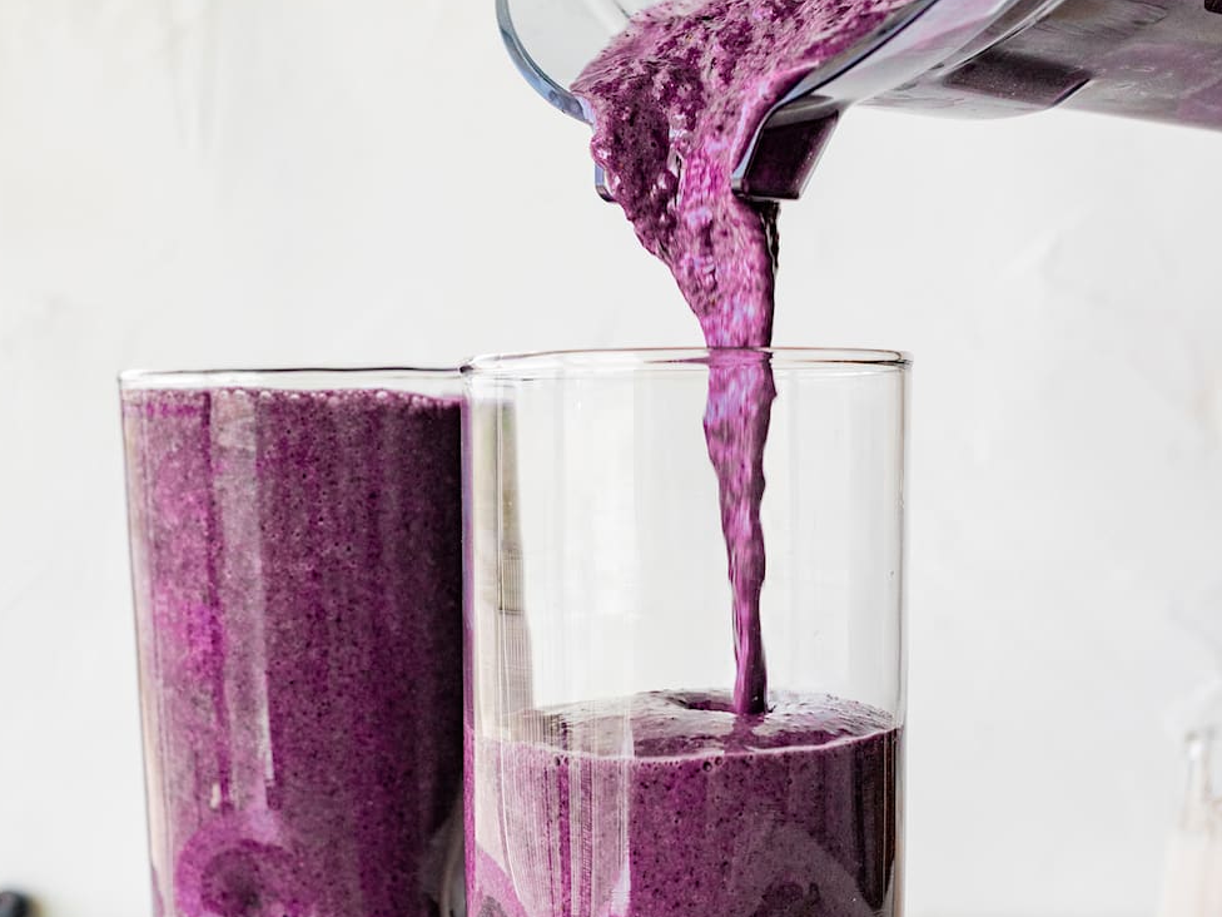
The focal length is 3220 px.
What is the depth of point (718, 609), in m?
0.487
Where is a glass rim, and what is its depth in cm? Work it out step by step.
Position in the image: (675, 357)
Opposite edges: (463, 370), (910, 357)
Size in the image = √((910 − 463)² + (370 − 357)²) = 447 px
True size ≈ 6.7 cm
Distance from the camera = focal length × true size / size in the image = 3220 × 6.7 / 447 = 48.3 cm
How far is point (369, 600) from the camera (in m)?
0.567
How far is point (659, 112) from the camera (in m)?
0.512
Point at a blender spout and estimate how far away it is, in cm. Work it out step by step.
Position in the image: (778, 152)
Opposite edges: (602, 199), (838, 124)
Size in the image = √((838 − 602)² + (199 − 124)²) = 248 px
True size ≈ 3.8 cm
Distance from the camera = focal length × true size / size in the image = 3220 × 3.8 / 248 = 49.3 cm
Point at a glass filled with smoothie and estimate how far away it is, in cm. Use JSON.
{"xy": [689, 822], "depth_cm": 48.4}
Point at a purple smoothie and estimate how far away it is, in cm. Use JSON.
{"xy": [299, 703], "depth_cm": 56.7}
